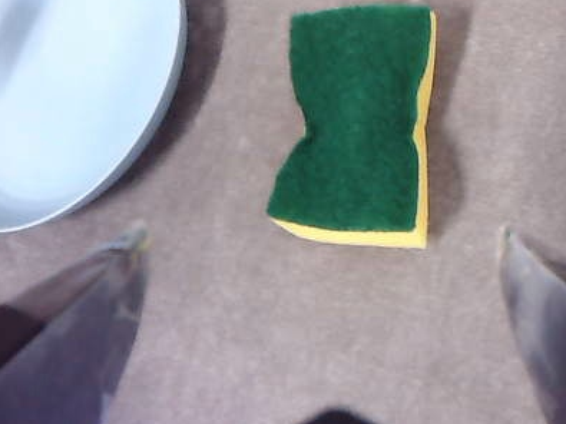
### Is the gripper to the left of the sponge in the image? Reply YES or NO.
YES

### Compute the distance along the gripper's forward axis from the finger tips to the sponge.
13.7 centimetres

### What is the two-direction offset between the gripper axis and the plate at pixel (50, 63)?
16.9 centimetres to the left, 4.0 centimetres down

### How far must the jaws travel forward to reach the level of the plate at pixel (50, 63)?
27.1 centimetres

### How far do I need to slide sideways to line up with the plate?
16.9 centimetres to the left

